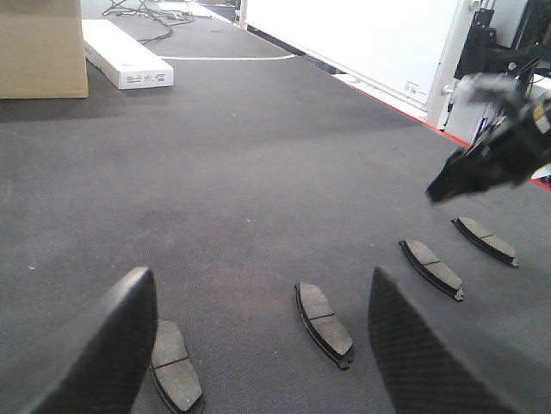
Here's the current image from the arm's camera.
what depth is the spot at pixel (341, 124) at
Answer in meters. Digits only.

1.016

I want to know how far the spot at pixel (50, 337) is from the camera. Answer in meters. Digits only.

0.087

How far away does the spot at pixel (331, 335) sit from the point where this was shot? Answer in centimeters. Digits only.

44.3

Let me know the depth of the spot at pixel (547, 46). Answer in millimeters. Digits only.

1409

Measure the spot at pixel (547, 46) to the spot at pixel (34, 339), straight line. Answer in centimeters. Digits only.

164.5

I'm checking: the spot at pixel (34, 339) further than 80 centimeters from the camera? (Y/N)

N

